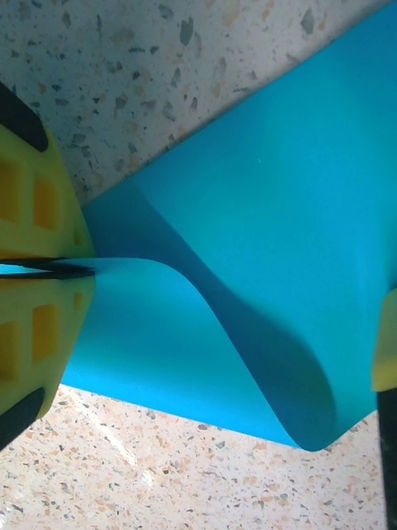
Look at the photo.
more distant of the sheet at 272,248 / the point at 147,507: The point at 147,507.
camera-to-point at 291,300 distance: 9.1 cm.
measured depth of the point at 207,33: 7.1 cm.
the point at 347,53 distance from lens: 6.8 cm.
